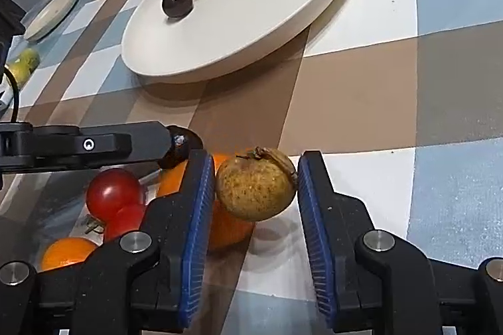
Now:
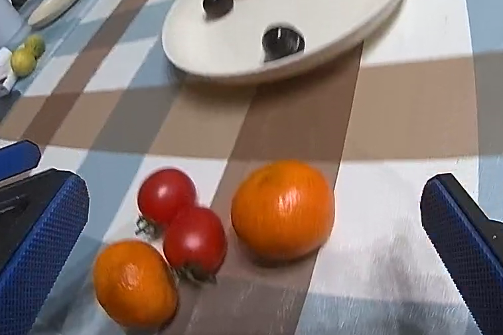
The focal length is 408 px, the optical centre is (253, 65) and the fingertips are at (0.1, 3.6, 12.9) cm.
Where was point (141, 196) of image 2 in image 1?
[88, 196]
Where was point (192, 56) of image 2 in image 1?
[147, 58]
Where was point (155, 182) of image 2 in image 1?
[102, 182]
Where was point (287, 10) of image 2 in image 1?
[239, 5]
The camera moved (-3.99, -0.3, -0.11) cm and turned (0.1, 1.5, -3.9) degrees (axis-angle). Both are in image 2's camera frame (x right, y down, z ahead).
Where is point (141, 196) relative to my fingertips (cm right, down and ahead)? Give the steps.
In image 1: (88, 196)
Lens distortion: too large to triangulate
Estimated depth ≈ 19.6 cm
Right of the camera ≈ -5.8 cm
Down from the camera ≈ 6.8 cm
Offset = (right, down, depth) - fingertips = (-5.8, 6.8, 19.6) - (0.1, 3.6, 12.9) = (-5.9, 3.2, 6.7) cm
If I closed now, would that point be between the fingertips? no
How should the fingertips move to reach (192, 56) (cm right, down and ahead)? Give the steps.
In image 1: (147, 58)
Lens distortion: small
Corrected for the turn = (147, 58) rotated by (-0.1, -1.5, 3.9) degrees = (136, 51)
Disparity in x = 136 - 192 = -56 px
Pixels from centre = 136 - 253 = -117 px
Depth = (focal length · move right - pixels from centre · move ahead) / disparity = (408 · (-3.99) - (-117) · (-0.11)) / (-56) = (-1627.92 - 12.87) / (-56) = -1640.79 / (-56) = 29.3 cm
Right of the camera = (x - centre x) · depth / focal length = (192 - 253) · 29.3 / 408 = -4.4 cm
Down from the camera = (y - centre y) · depth / focal length = (56 - 65) · 29.3 / 408 = -0.6 cm
Offset = (right, down, depth) - fingertips = (-4.4, -0.6, 29.3) - (0.1, 3.6, 12.9) = (-4.5, -4.2, 16.4) cm
If I closed now, would that point be between the fingertips? no
